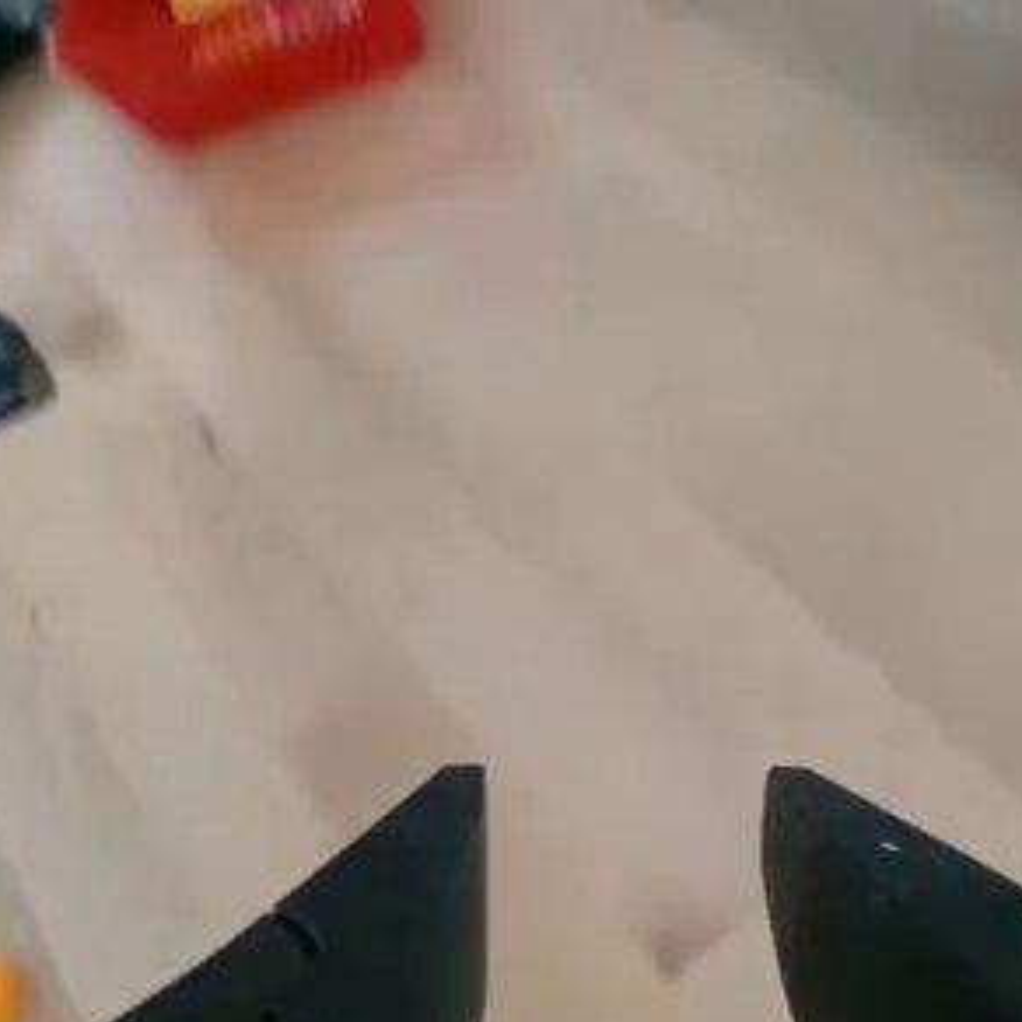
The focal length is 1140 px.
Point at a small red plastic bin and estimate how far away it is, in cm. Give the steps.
Pixel: (201, 75)
Endpoints: (68, 73), (393, 73)
Size in the image = 393 − 68 = 325 px
Real size ≈ 12.9 cm
Distance from the camera = focal length × real size ÷ size in the image = 1140 × 12.9 ÷ 325 = 45.2 cm
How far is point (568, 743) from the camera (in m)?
0.32
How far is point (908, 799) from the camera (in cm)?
28.7
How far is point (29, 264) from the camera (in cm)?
49.4
